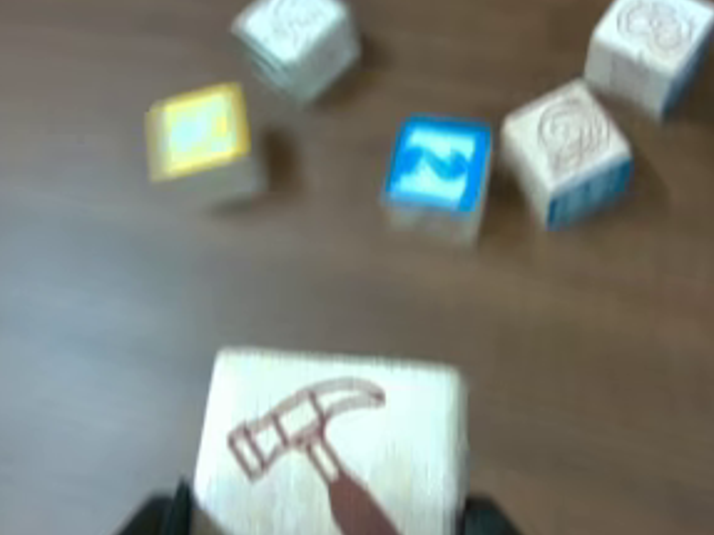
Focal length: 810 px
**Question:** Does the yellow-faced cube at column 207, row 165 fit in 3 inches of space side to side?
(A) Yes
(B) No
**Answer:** (A) Yes

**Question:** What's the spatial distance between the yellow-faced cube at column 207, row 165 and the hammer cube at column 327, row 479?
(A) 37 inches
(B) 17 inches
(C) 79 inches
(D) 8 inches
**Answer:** (D) 8 inches

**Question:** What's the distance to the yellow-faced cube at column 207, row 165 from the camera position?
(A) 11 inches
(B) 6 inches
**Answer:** (A) 11 inches

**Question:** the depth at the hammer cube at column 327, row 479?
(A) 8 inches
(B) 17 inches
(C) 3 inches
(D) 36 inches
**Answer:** (C) 3 inches

